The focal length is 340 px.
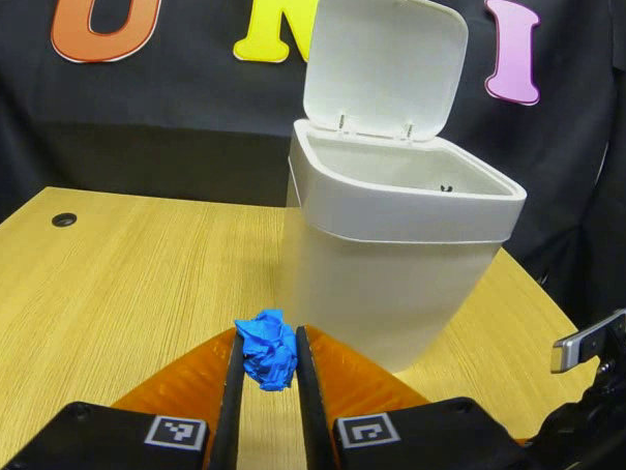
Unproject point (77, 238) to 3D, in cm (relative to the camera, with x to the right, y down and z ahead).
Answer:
(-38.2, 2.0, 43.6)

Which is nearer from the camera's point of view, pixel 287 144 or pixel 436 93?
pixel 436 93

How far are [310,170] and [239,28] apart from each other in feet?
1.46

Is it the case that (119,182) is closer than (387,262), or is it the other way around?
(387,262)

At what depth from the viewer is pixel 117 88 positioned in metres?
0.47

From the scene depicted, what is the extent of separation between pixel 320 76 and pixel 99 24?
494 mm

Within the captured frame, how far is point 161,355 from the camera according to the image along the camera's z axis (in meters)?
0.32

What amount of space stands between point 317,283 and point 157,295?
26.0 cm

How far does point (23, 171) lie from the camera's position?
513 mm

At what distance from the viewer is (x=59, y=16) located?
0.35 m

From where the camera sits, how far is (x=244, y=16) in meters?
0.45

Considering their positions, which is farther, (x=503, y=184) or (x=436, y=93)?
(x=436, y=93)

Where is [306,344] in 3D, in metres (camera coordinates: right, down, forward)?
(-0.002, 0.056, 0.139)

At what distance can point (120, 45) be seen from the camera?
42.8 centimetres

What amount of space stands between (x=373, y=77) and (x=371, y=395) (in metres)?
0.33

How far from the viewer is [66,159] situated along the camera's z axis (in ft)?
1.73

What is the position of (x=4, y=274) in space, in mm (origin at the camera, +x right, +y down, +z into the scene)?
(-437, 89, 314)

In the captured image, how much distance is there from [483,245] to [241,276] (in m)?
0.34

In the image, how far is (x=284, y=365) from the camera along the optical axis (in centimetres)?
13.2

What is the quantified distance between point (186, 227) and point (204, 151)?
0.17 metres

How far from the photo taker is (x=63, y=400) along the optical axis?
8.68 inches

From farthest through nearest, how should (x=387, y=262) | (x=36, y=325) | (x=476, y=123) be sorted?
(x=476, y=123), (x=36, y=325), (x=387, y=262)

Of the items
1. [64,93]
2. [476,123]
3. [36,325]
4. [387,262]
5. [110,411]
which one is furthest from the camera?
[476,123]
